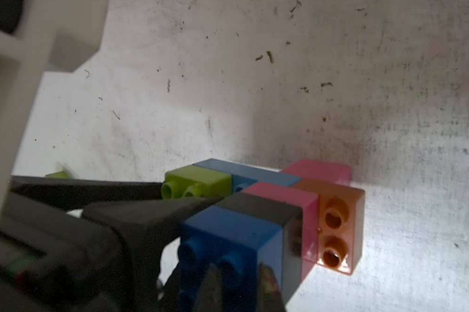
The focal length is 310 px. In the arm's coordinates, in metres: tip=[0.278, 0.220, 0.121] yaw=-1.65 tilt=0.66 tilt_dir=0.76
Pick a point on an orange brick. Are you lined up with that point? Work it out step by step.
Orange brick: at (337, 225)
Where the gripper would land, going straight down: (243, 289)
Error right in the image ≈ 0.013 m
Error up in the image ≈ 0.001 m
Image right, in the arm's axes = (cos(yaw), sin(yaw)) = (cos(-1.65), sin(-1.65)) = (-0.079, -0.997)
Image up, in the arm's axes = (-sin(yaw), cos(yaw)) = (0.997, -0.079)
Move = error right × image right + error up × image up = 0.013 × (-0.079, -0.997) + 0.001 × (0.997, -0.079) = (0.000, -0.013) m
Goal = tip + move = (0.278, 0.220) + (0.000, -0.013) = (0.278, 0.207) m
Distance to move = √(0.000² + (-0.013)²) = 0.013 m
Lined up (within 0.02 m)? 0.013 < 0.02, so yes
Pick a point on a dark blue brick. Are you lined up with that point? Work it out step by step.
Dark blue brick: at (222, 235)
Where the gripper would land, going straight down: (243, 289)
Error right in the image ≈ -0.007 m
Error up in the image ≈ 0.014 m
Image right, in the arm's axes = (cos(yaw), sin(yaw)) = (cos(-1.65), sin(-1.65)) = (-0.079, -0.997)
Image up, in the arm's axes = (-sin(yaw), cos(yaw)) = (0.997, -0.079)
Move = error right × image right + error up × image up = -0.007 × (-0.079, -0.997) + 0.014 × (0.997, -0.079) = (0.015, 0.006) m
Goal = tip + move = (0.278, 0.220) + (0.015, 0.006) = (0.293, 0.226) m
Distance to move = √(0.015² + 0.006²) = 0.016 m
Lined up (within 0.02 m)? 0.016 < 0.02, so yes
